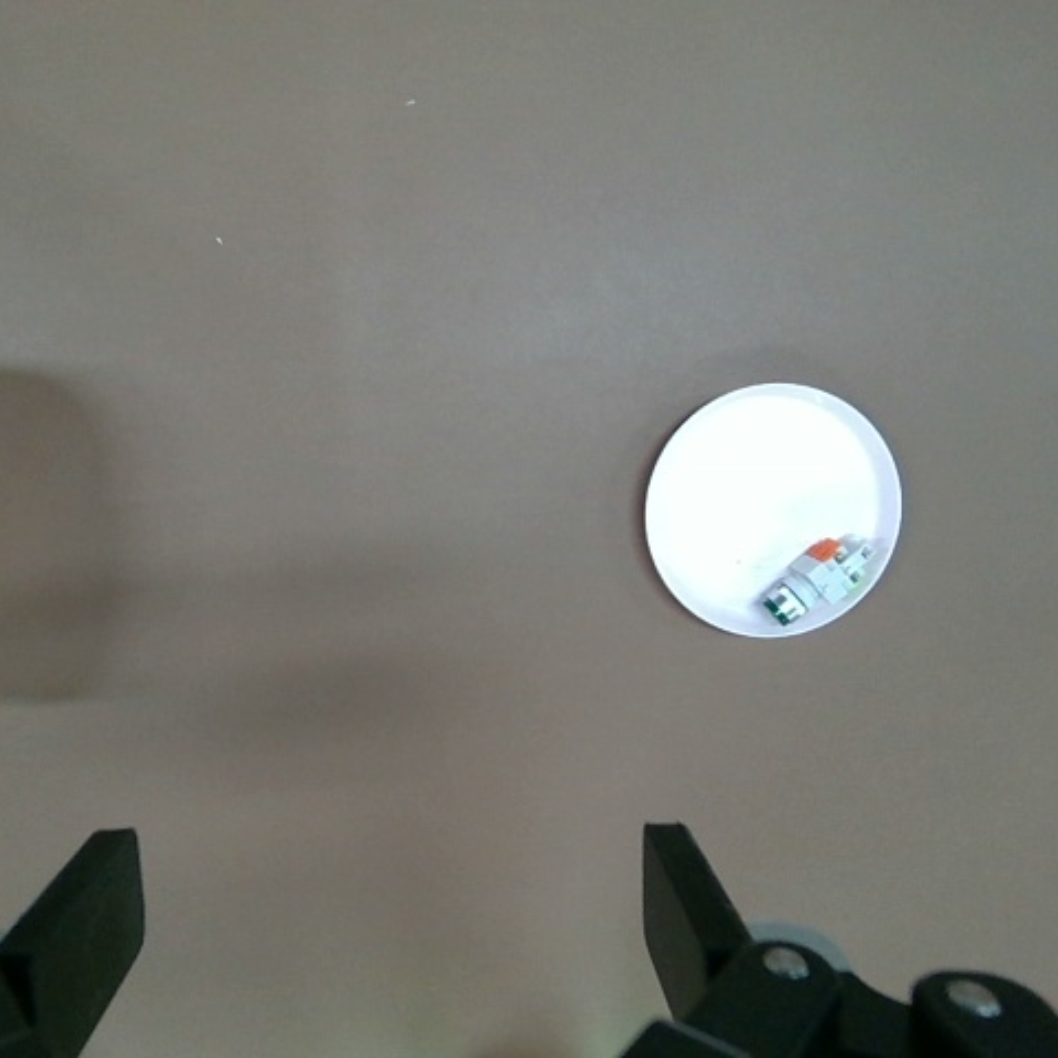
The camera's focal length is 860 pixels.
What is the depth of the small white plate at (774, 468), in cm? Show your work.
True size ~ 18.3 cm
Opposite edges: (646, 510), (900, 510)
Size in pixels = 900 - 646 = 254 px
Distance = focal length * true size / size in pixels = 860 * 18.3 / 254 = 62.0 cm
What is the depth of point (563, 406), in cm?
62.5
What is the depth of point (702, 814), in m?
0.663
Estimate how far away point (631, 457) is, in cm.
62.8
